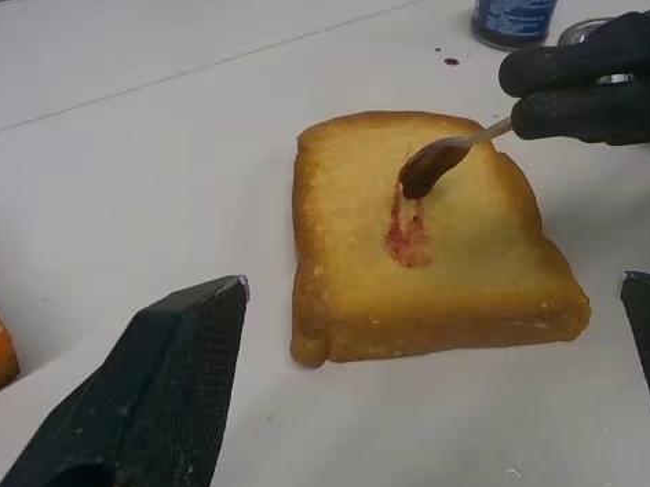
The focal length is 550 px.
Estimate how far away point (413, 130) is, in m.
0.28
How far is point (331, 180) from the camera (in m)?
0.25
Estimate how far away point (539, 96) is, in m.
0.16
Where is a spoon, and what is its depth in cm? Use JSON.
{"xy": [456, 150], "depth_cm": 22.8}
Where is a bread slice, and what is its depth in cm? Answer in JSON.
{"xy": [434, 242], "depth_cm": 22.6}
